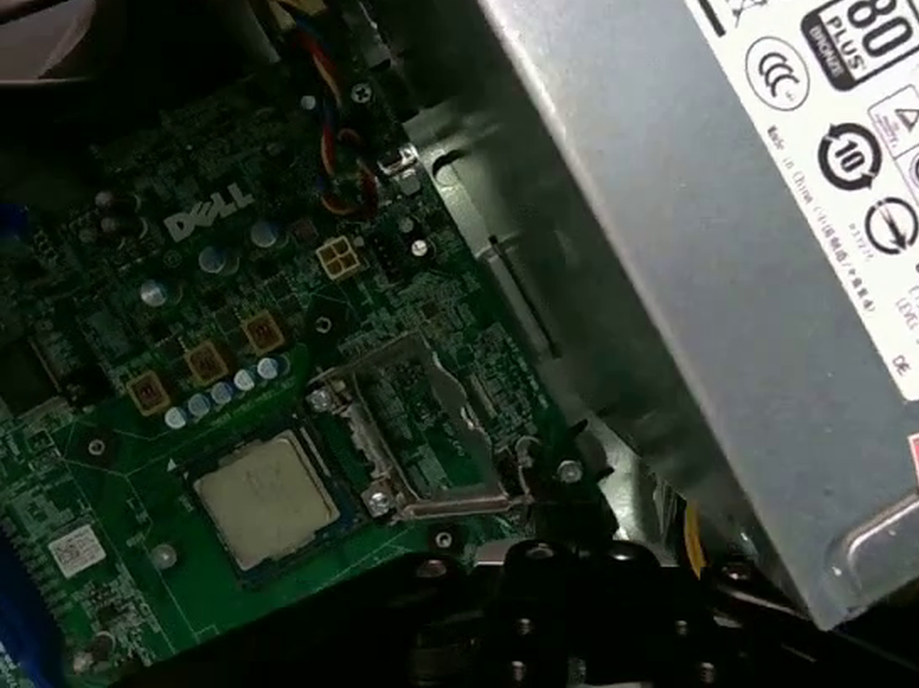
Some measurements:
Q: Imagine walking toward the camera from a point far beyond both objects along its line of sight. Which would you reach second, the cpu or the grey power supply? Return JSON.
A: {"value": "the grey power supply"}
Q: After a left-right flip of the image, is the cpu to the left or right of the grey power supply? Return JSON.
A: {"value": "right"}
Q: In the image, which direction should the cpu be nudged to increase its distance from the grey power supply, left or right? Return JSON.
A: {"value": "left"}
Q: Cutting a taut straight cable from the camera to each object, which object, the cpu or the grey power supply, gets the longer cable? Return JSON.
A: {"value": "the cpu"}
